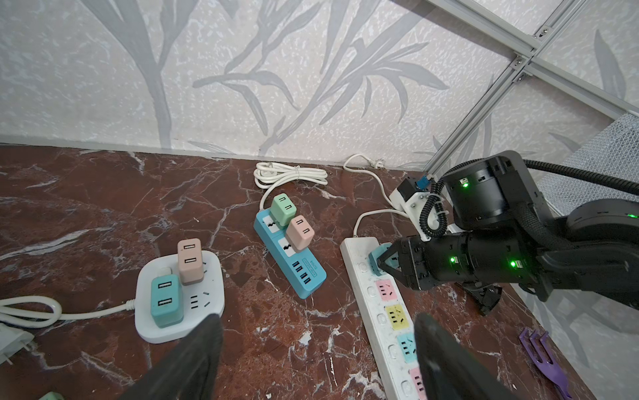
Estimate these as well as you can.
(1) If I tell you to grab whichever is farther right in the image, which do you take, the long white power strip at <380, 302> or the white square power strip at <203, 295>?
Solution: The long white power strip.
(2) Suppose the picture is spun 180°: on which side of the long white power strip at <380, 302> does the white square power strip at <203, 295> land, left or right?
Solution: Right.
